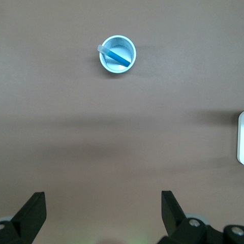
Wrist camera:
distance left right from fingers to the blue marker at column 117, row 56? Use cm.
right 1.7

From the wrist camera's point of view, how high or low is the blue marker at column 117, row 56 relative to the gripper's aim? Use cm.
up 19.2

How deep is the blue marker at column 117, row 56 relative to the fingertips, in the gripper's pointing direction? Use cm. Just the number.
37.9

